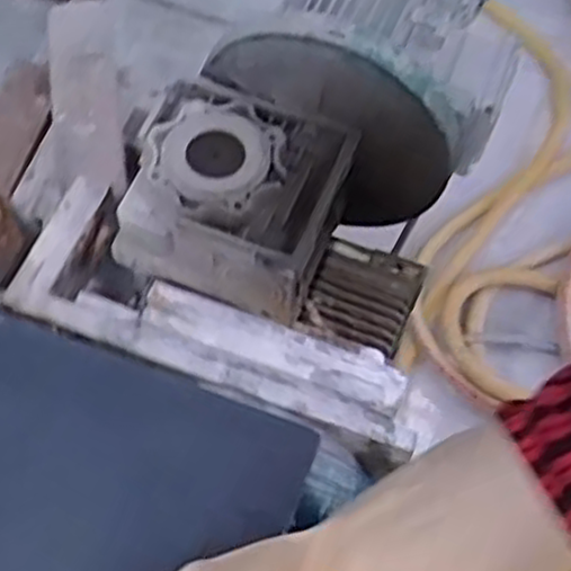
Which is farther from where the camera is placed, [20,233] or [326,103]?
[20,233]

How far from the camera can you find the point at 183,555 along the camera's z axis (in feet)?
1.646

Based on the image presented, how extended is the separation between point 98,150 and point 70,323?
0.745 feet

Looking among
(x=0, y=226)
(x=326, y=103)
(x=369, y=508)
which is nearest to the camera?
(x=369, y=508)

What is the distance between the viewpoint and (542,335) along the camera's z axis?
1425 millimetres

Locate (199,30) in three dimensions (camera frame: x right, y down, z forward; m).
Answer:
(-0.110, -0.323, 1.082)

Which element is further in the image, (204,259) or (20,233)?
(20,233)

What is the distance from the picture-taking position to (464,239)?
163.0cm

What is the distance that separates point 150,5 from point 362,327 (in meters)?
0.626

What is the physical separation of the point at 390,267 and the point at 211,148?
0.637ft

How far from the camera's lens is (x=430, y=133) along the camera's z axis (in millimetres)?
573

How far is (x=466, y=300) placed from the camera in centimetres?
141.7

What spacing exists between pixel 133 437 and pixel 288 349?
0.141 meters

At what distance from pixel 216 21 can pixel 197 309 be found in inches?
23.15

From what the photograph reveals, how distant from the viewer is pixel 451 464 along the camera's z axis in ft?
1.346

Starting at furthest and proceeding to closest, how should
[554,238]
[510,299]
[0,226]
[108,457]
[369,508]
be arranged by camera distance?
[554,238] → [510,299] → [0,226] → [108,457] → [369,508]

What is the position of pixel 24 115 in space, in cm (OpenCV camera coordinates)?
(-27.2, -17.7, 86.6)

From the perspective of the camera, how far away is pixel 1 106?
856 mm

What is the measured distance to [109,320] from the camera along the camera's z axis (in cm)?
62.8

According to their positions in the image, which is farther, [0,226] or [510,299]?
[510,299]

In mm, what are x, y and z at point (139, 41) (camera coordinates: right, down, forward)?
(-181, -300, 1041)

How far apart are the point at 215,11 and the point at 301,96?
57.1 cm

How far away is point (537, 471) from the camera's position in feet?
1.285
